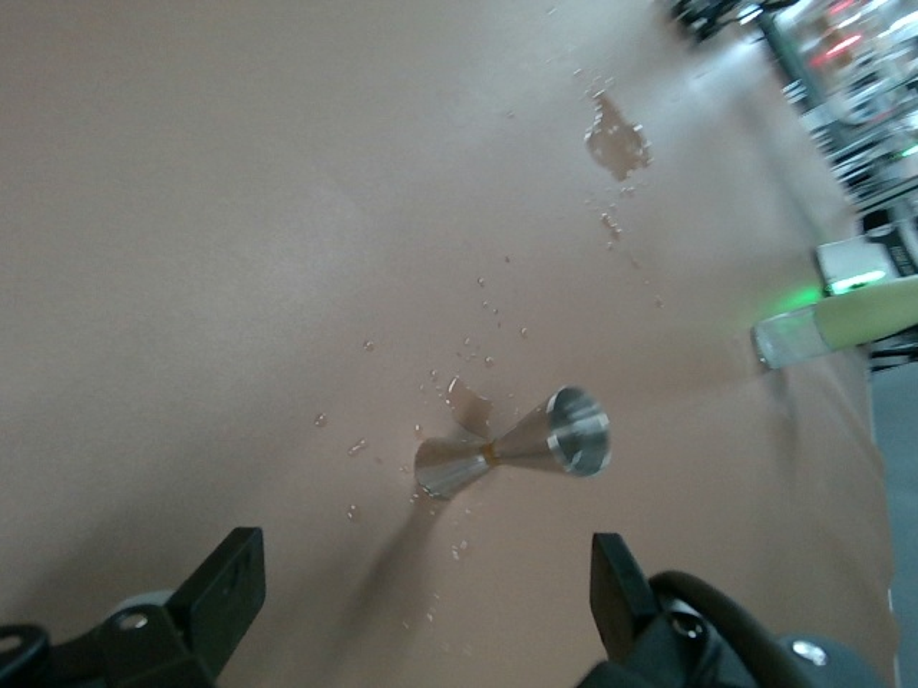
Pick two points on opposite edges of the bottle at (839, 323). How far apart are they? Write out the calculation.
Real size ≈ 6.7 cm
Endpoints: (832, 297), (847, 347)
Size in pixels = sqrt((847 - 832)^2 + (347 - 297)^2) = 52 px
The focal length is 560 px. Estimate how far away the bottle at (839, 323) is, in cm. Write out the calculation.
Distance = focal length * real size / size in pixels = 560 * 6.7 / 52 = 72.2 cm
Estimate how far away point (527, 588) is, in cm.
38.1
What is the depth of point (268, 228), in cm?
34.0
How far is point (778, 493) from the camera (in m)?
0.686
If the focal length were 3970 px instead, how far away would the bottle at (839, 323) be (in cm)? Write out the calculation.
Distance = focal length * real size / size in pixels = 3970 * 6.7 / 52 = 511.5 cm
